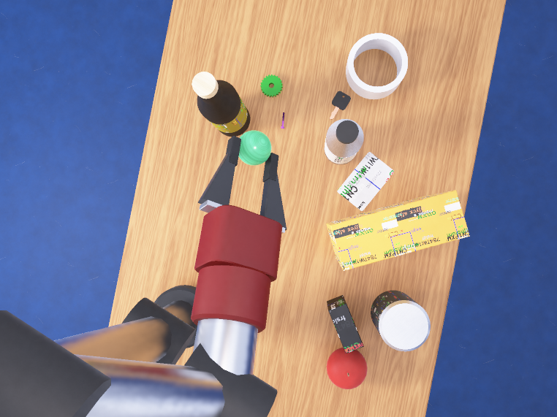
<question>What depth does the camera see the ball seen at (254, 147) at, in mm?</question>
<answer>562 millimeters.</answer>
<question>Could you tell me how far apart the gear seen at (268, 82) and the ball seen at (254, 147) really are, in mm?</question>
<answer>328 millimeters.</answer>
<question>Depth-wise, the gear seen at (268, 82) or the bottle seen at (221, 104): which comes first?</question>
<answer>The bottle.</answer>
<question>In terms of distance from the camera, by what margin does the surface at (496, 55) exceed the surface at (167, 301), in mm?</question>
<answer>693 millimeters.</answer>
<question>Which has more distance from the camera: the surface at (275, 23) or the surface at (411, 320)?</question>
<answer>The surface at (275, 23).</answer>
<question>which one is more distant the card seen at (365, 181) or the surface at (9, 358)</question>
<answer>The card seen at (365, 181).</answer>
